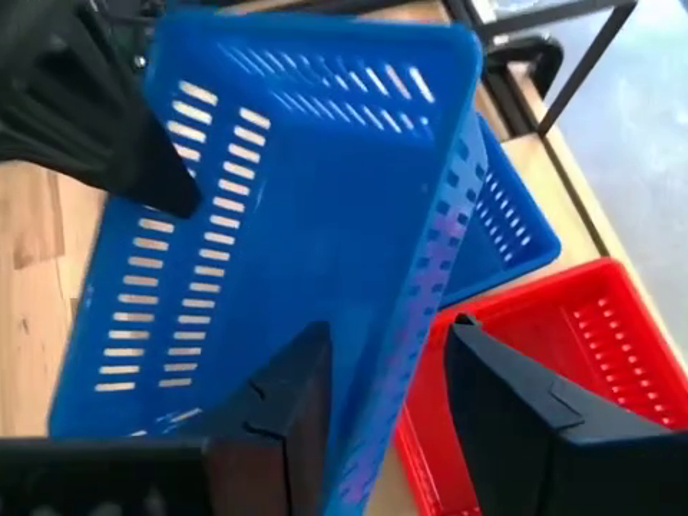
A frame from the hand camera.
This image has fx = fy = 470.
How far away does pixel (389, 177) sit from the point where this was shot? About 17.3 centimetres
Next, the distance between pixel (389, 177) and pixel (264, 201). About 5.6 centimetres
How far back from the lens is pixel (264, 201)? About 19.7 centimetres
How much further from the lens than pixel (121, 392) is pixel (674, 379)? About 5.6 centimetres
